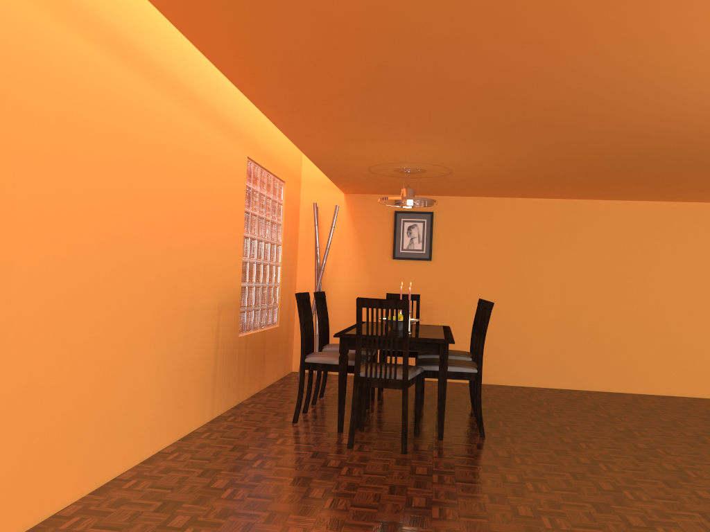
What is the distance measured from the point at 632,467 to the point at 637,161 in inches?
73.9

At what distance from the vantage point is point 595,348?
550cm

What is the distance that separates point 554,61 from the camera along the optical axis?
2232mm

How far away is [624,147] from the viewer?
11.5 feet

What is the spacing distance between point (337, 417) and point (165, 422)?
123 cm

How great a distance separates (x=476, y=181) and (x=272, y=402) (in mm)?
2296

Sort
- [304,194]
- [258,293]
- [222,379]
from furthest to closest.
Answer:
1. [304,194]
2. [258,293]
3. [222,379]

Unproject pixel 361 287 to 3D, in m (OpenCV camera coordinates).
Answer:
(0.06, 0.21, 5.79)

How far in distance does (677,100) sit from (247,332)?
3.05 metres

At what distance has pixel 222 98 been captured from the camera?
373 cm

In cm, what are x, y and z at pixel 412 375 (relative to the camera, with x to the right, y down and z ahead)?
(31, 59, 333)

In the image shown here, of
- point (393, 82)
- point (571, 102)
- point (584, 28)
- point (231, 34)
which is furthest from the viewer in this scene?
point (571, 102)

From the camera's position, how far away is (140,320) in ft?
9.18

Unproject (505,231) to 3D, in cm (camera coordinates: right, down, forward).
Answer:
(138, -31, 563)

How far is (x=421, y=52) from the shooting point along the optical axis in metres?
2.21

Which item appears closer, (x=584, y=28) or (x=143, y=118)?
(x=584, y=28)

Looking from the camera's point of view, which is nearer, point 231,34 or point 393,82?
point 231,34

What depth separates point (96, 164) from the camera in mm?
2386

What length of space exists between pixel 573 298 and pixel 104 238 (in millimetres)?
4290

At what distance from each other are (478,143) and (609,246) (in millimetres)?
2553

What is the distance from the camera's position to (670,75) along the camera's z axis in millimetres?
2328

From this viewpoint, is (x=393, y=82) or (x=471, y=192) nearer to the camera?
(x=393, y=82)

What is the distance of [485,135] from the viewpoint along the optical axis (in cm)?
336
